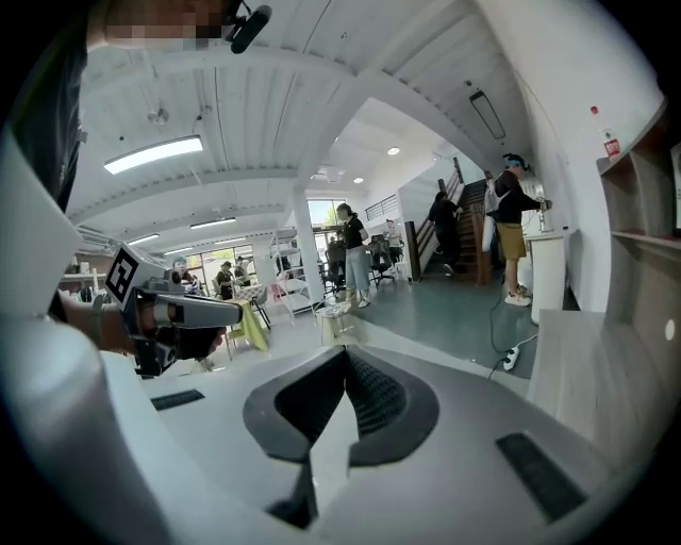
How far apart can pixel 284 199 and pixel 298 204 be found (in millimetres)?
1308

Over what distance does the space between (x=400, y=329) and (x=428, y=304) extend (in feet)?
2.45

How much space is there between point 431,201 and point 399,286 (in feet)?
8.91

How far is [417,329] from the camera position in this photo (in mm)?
1477

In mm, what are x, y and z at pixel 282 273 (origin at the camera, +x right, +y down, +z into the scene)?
(-1312, 102, 3337)

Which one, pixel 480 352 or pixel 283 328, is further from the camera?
pixel 283 328

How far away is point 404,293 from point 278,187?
11.867 ft

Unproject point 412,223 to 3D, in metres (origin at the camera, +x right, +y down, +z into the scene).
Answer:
(1.538, -1.010, 3.339)

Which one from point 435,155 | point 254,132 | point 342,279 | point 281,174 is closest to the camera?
point 254,132

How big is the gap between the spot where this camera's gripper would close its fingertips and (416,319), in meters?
1.88

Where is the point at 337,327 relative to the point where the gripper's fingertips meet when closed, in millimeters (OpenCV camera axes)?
(-71, 802, 2132)

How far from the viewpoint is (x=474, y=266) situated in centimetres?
257.8

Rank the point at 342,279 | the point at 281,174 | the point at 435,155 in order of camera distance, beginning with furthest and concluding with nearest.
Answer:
the point at 435,155 → the point at 342,279 → the point at 281,174

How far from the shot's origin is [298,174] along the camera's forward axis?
2.80 metres

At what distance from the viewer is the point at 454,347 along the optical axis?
1037mm

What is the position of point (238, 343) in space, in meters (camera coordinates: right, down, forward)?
(-1.861, 1.339, 2.413)

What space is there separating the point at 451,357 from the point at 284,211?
16.304ft

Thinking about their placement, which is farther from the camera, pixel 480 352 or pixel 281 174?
pixel 281 174

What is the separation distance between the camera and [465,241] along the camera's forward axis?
3.26 m

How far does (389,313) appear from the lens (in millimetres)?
2041

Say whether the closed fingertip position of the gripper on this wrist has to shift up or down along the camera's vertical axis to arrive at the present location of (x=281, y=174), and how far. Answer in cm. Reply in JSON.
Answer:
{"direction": "up", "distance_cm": 184.7}

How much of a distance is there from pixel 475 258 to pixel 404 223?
166.7 centimetres

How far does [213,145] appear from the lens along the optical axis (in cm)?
150.8

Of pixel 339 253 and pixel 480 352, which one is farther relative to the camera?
pixel 339 253

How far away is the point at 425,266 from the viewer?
3.62 metres

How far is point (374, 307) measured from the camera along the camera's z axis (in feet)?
7.92

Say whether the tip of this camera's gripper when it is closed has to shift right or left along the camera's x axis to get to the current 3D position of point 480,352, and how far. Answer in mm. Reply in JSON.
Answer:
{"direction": "right", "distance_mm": 1002}
